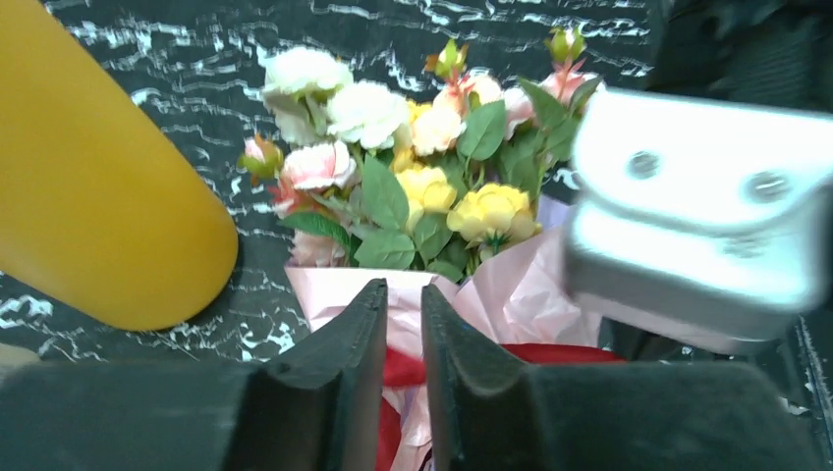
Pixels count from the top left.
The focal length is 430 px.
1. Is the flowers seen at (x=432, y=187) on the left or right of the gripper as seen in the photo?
right
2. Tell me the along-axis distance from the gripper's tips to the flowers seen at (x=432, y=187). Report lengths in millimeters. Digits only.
143
